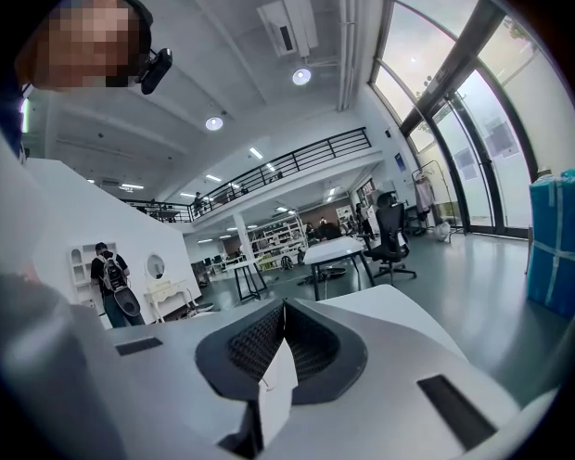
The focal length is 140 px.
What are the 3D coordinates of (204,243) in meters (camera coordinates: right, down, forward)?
(-4.322, 0.708, 6.640)

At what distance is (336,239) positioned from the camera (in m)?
2.306

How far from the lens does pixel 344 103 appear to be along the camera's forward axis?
3545 mm

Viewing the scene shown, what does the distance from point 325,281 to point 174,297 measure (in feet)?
11.110

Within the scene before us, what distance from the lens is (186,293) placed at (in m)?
2.888

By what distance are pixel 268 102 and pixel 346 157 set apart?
11.514 feet

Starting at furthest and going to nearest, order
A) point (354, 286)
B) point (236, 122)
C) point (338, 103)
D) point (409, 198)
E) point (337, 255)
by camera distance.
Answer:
point (236, 122) > point (338, 103) > point (409, 198) > point (354, 286) > point (337, 255)

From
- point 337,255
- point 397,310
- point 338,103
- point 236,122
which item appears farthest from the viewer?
point 236,122

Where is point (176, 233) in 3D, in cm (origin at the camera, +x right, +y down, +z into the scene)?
(-329.4, 10.2, 351.5)

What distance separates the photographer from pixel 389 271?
1.702 m

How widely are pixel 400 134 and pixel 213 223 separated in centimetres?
684.7

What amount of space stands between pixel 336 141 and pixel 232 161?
4656mm

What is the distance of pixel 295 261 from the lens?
467.4 centimetres

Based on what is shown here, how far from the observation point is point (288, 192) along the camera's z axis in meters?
4.602

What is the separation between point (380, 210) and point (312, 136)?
166.08 inches

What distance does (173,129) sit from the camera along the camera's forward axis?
365.5 centimetres

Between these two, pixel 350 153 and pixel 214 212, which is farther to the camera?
pixel 214 212

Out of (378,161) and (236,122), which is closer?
(378,161)

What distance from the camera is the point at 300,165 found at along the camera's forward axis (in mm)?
4400

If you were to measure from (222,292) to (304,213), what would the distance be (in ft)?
17.124

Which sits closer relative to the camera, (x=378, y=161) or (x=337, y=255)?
(x=337, y=255)

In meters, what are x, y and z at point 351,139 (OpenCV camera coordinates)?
(2.168, -3.029, 3.974)

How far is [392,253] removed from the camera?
144.1 cm
